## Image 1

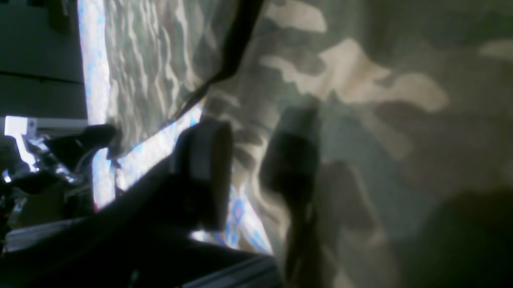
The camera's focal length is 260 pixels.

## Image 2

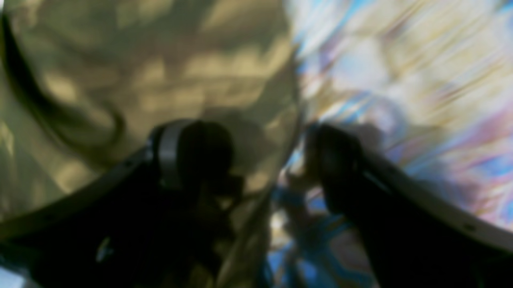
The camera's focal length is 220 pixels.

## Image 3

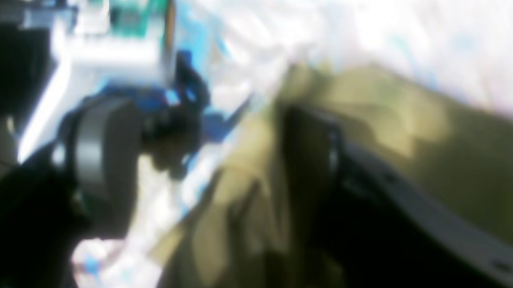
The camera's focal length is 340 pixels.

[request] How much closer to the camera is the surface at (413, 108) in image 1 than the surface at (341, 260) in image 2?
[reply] 5.8 cm
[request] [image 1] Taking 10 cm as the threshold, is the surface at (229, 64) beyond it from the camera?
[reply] Yes
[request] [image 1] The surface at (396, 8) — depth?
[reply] Roughly 8.4 cm
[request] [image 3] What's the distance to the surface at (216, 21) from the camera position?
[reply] Roughly 22.5 cm
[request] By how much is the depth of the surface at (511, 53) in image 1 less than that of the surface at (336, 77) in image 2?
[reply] 6.5 cm
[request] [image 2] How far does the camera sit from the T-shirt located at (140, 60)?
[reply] Roughly 11.2 cm
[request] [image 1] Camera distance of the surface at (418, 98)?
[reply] Roughly 7.8 cm
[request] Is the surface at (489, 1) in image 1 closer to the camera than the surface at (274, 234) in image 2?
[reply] Yes
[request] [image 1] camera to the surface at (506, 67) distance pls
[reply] Roughly 6.2 cm
